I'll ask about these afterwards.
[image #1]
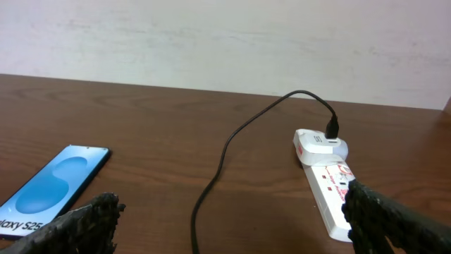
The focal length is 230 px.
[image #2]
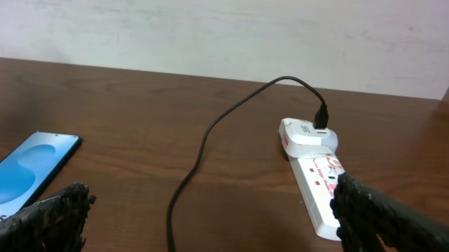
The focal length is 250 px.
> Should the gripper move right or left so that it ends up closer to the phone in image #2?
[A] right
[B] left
[B]
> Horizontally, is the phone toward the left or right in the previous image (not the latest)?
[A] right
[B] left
[B]
